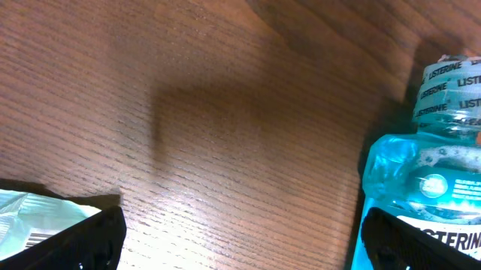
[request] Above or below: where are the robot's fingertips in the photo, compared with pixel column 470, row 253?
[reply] Above.
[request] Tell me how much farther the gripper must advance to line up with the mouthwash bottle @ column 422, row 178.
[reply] Approximately 2.5cm.
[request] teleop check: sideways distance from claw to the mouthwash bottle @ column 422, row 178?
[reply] 8.7cm right.
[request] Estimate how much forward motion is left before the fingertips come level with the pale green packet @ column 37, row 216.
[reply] Approximately 1.6cm.
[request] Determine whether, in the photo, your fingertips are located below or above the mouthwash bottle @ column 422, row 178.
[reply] Below.
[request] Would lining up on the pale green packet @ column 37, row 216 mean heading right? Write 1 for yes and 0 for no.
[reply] 0
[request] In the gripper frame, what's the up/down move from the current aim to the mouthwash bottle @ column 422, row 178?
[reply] 0.2cm up.
